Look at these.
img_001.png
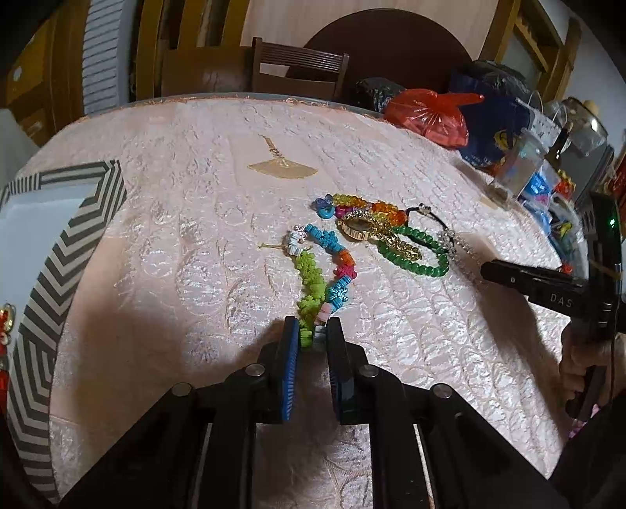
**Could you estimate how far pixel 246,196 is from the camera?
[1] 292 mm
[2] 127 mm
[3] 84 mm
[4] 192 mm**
4

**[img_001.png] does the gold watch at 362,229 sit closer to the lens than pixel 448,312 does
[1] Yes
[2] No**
2

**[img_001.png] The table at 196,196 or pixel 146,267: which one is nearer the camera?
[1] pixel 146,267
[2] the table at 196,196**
1

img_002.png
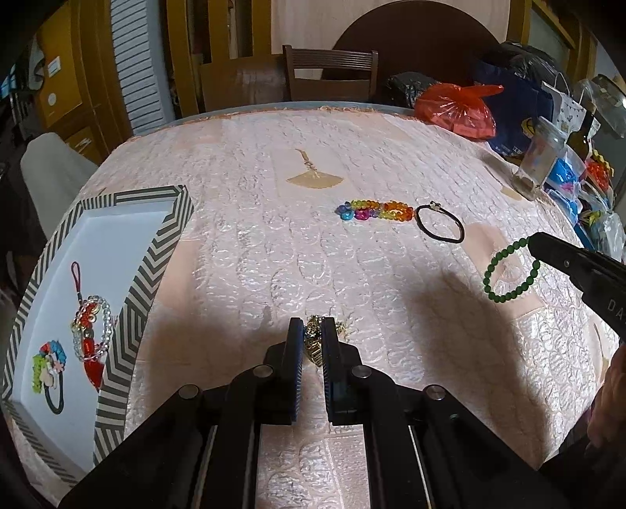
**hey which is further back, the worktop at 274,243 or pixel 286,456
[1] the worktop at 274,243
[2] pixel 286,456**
1

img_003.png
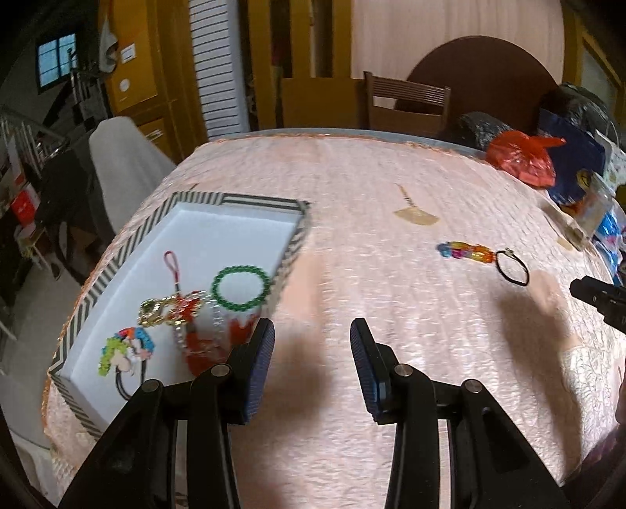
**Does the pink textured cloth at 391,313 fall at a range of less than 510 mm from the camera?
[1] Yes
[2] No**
1

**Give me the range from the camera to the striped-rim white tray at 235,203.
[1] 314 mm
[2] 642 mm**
1

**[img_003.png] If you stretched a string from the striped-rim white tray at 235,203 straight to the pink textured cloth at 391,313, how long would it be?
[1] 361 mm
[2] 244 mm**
2

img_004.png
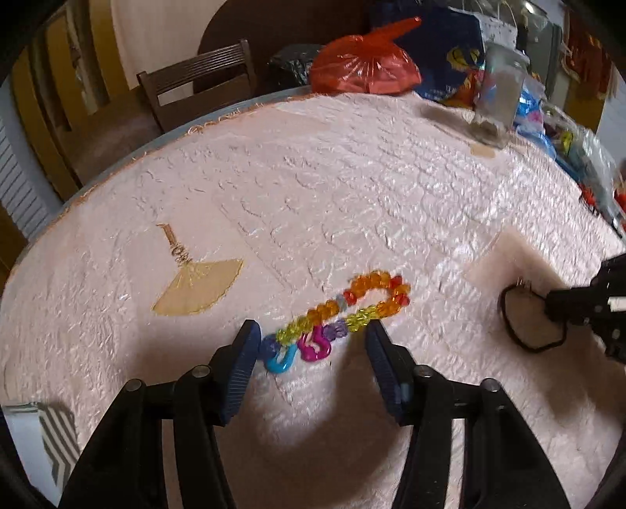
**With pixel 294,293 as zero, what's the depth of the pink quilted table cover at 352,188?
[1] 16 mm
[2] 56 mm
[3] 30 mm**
2

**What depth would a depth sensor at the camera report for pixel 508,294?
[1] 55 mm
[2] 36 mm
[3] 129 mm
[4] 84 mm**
3

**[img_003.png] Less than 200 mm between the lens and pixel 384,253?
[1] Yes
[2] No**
2

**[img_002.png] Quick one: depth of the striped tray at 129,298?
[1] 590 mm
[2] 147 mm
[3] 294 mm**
2

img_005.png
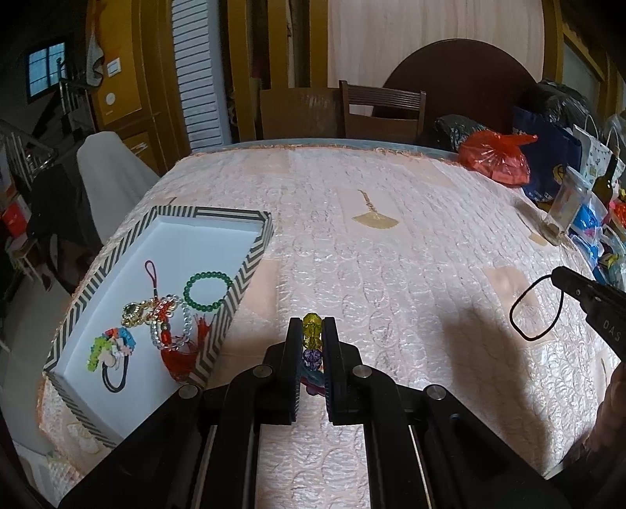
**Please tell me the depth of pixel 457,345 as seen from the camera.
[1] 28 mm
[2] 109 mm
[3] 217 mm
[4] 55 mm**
3

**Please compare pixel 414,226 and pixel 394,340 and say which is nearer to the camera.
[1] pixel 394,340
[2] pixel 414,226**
1

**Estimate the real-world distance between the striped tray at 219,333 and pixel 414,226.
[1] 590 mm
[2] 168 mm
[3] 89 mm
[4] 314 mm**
4

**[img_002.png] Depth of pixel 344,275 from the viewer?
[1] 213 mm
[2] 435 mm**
1

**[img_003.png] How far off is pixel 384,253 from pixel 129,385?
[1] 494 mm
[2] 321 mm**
2

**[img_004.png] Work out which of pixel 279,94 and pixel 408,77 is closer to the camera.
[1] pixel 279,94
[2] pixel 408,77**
2

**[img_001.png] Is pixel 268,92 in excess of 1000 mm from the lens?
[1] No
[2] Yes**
1

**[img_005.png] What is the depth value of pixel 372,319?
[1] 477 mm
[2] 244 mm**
2

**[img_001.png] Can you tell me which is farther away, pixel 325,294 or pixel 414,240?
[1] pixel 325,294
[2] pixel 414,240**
2

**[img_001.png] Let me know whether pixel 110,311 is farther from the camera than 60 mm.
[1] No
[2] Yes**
2

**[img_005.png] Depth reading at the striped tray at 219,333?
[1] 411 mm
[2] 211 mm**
2

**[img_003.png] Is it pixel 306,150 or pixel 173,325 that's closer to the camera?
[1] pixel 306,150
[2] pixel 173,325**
2

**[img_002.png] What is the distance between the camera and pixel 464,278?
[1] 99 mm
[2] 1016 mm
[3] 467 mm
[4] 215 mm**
4

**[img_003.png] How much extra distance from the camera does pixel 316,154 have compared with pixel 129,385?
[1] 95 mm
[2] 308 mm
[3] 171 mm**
2

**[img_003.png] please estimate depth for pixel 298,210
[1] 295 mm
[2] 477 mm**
1

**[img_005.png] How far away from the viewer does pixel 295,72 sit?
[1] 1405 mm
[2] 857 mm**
2

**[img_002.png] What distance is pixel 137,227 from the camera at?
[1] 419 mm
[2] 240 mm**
2

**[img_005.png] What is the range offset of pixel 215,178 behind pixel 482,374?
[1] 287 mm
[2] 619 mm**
1

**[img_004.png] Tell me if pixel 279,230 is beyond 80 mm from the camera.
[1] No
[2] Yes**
2

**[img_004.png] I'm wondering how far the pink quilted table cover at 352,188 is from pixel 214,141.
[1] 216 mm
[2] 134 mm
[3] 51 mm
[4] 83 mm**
1

